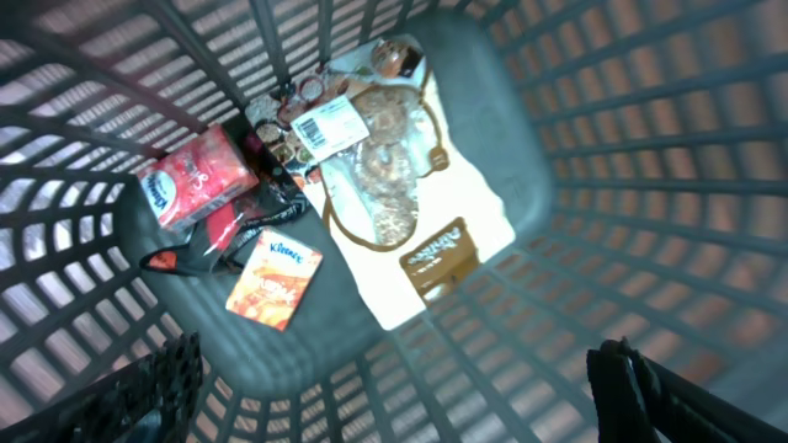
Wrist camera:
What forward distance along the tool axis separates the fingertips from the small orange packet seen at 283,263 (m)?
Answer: Roughly 0.202m.
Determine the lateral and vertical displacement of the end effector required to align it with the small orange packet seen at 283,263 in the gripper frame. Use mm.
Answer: Move 89mm to the left and 99mm down.
